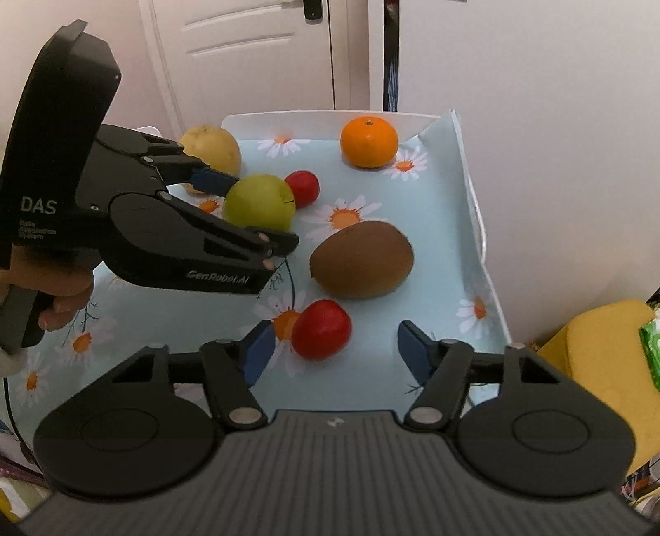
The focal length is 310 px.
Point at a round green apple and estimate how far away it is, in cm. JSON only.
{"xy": [262, 200], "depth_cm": 20.7}
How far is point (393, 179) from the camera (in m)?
0.291
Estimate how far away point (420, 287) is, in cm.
20.5
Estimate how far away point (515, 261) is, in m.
0.559
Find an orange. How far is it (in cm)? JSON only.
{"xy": [370, 142], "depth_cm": 28.2}
